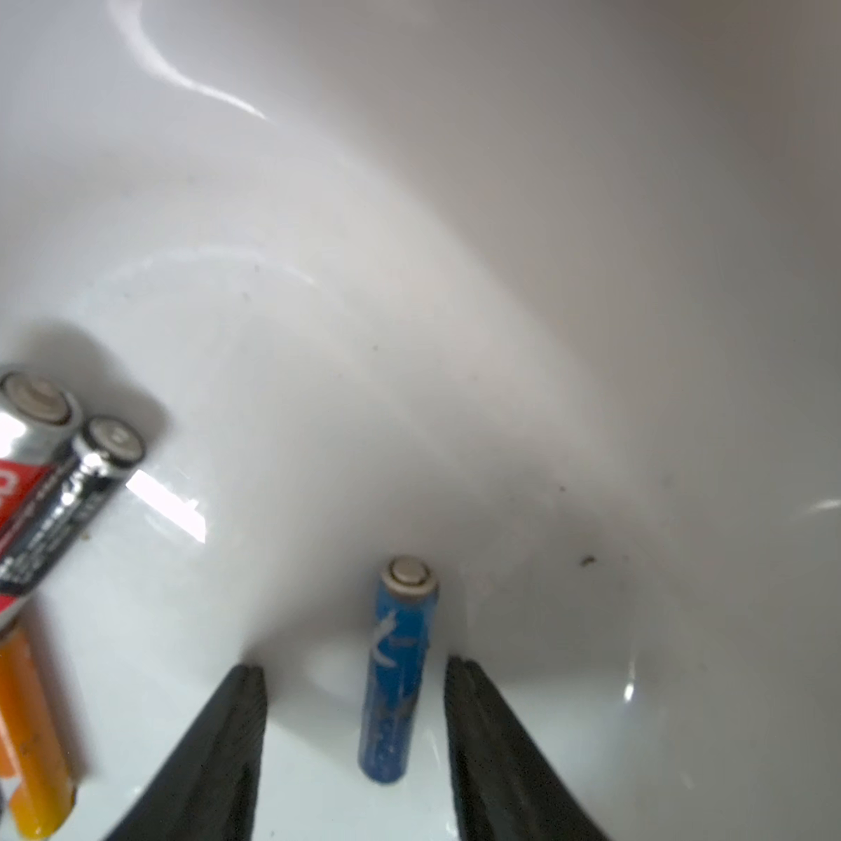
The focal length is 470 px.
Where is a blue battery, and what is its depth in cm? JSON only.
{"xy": [395, 670], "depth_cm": 8.5}
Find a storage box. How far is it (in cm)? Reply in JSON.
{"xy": [567, 328], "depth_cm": 7.9}
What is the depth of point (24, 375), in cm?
7.3
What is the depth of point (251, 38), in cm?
6.4
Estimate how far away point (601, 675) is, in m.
0.102
